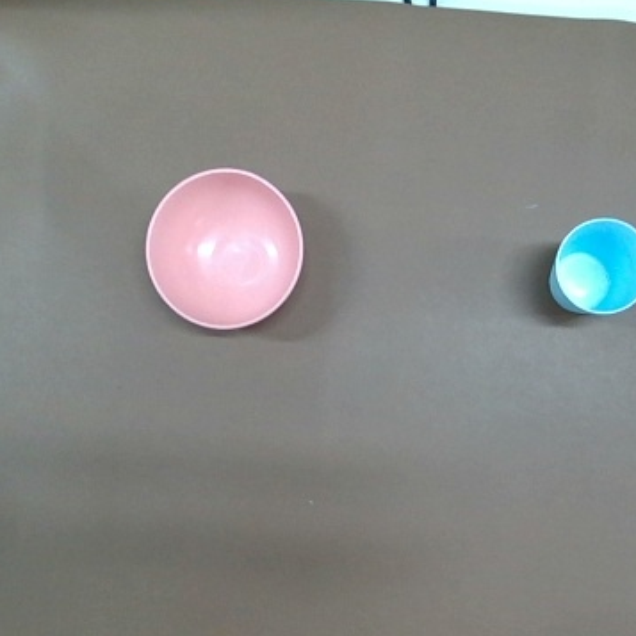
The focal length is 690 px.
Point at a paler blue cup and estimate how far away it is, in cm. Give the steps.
Position in the image: (604, 264)
Edges: (600, 218), (600, 314)
Size in the image = 314 - 218 = 96 px
Physical size ≈ 8.3 cm
Distance = focal length × physical size / size in the image = 690 × 8.3 / 96 = 59.7 cm
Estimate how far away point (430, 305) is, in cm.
62.5
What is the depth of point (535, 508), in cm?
62.8
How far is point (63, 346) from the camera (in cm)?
63.4
